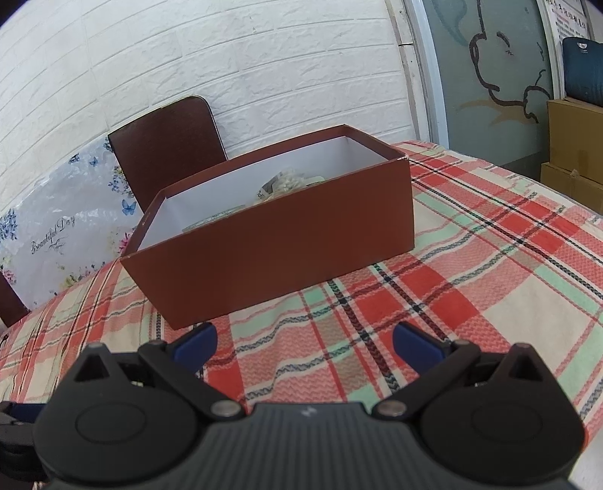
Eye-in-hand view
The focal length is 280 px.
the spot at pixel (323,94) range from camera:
506 mm.
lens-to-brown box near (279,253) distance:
237 mm.
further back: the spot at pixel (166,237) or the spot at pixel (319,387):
The spot at pixel (166,237).
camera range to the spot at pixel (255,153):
344 mm.
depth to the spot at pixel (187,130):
440 mm.
